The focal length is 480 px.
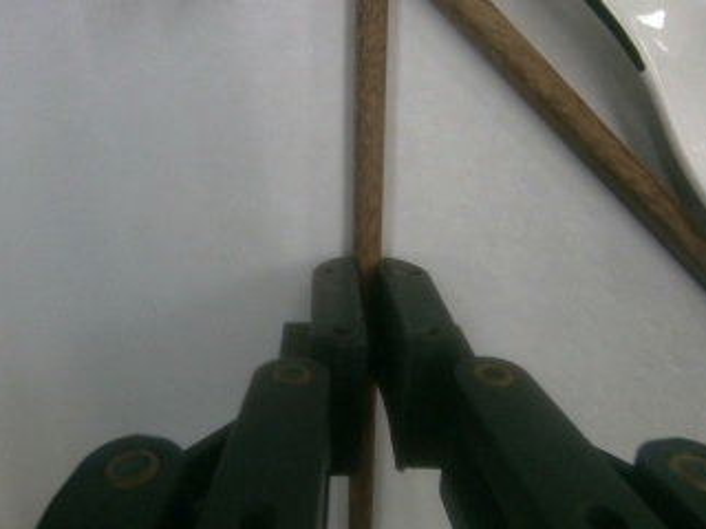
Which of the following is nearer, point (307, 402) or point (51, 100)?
point (307, 402)

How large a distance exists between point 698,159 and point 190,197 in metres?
0.107

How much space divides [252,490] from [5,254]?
0.092 m

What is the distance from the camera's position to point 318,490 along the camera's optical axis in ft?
0.157

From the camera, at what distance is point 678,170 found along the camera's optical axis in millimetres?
113

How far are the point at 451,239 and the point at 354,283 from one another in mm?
34

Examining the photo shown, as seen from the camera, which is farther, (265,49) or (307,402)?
(265,49)

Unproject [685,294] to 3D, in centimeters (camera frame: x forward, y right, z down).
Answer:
(11.8, 7.9, 0.7)

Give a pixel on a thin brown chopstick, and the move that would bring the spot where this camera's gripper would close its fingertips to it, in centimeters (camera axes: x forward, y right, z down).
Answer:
[367,133], offset (-0.8, 0.1, -3.5)

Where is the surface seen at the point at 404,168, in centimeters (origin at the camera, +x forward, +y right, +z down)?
(10.8, 1.1, -2.1)

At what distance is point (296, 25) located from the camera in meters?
0.102

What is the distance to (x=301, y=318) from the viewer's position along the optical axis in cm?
11.1

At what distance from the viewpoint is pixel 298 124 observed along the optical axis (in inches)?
4.13

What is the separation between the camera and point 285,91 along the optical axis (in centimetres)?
10.4

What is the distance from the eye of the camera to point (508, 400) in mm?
62

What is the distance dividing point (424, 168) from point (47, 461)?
11.3 cm

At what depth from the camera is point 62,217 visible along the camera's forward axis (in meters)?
0.103

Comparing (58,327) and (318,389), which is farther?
(58,327)
